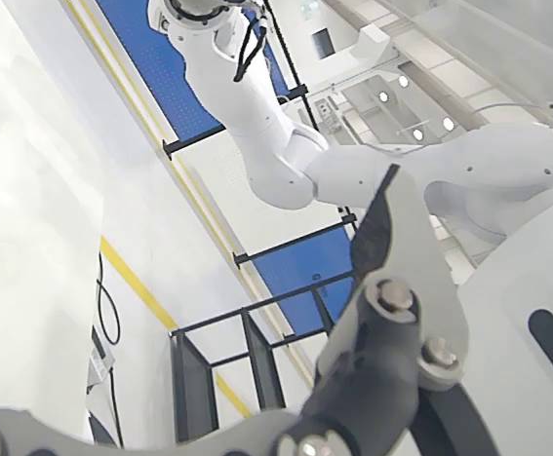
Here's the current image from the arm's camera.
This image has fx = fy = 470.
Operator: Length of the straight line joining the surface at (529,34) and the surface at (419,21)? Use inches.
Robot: The distance is about 53.4 inches.
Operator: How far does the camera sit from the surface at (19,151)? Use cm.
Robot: It's about 47.6 centimetres away.
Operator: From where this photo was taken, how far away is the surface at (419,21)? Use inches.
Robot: 241.2 inches, roughly.
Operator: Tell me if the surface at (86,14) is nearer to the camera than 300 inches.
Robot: Yes
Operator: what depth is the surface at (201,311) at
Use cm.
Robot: It's 298.1 centimetres away.
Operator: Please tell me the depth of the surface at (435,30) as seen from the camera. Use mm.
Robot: 6032 millimetres.
